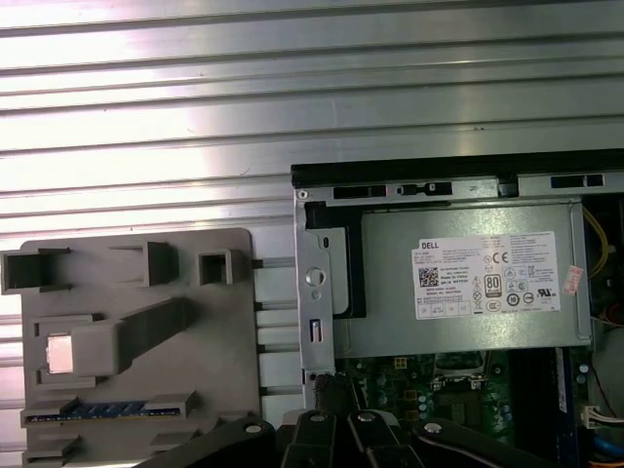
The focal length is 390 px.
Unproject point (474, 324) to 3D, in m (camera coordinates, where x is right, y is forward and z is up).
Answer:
(0.086, 0.204, -0.045)

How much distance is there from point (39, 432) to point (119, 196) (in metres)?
0.232

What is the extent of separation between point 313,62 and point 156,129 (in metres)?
0.165

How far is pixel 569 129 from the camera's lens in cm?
36.6

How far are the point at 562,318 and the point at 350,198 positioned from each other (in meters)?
0.130

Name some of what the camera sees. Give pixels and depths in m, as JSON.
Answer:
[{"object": "case wall", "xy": [315, 302], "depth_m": 0.192}]

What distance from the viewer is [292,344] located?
362 mm

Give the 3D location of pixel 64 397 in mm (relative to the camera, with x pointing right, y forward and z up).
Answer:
(-229, 353, -147)

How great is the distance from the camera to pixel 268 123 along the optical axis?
1.213ft

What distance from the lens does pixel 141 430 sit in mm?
354

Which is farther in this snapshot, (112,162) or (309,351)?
(112,162)

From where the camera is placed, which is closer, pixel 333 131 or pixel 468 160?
pixel 468 160

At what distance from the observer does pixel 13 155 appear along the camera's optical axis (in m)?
0.372

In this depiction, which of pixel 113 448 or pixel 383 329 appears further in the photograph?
pixel 113 448

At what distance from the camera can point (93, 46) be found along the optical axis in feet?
1.226

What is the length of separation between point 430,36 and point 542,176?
0.240 m

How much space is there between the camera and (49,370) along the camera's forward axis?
34.6cm

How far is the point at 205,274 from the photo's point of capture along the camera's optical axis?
327 mm
